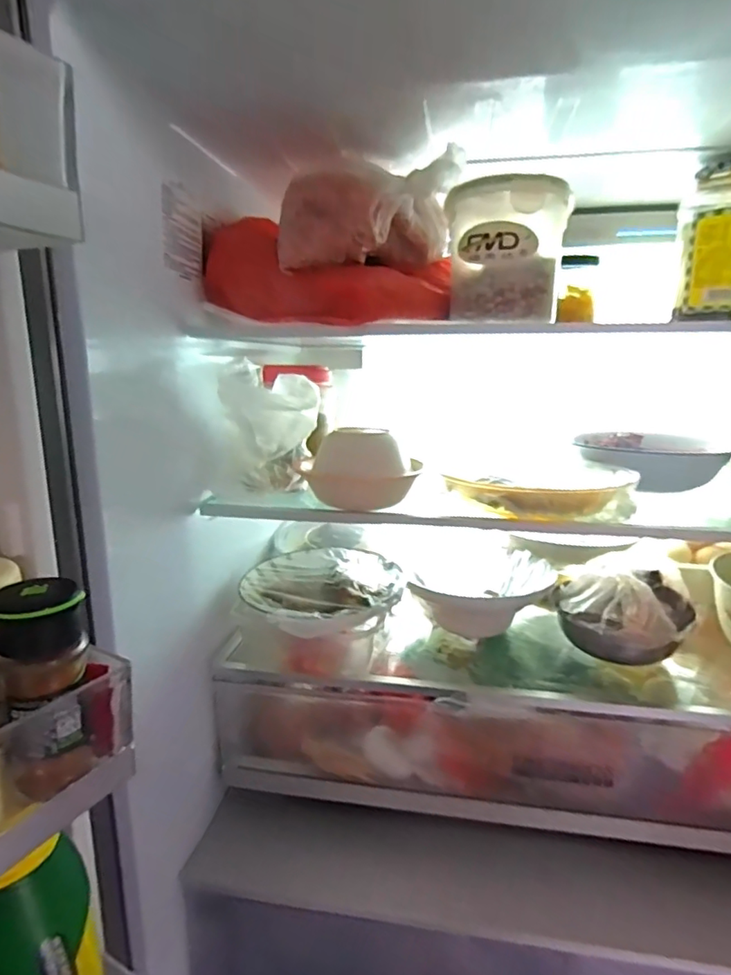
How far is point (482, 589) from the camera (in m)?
0.62
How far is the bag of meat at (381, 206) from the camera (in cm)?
50.7
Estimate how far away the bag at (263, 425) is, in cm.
55.4
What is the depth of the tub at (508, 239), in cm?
48.8
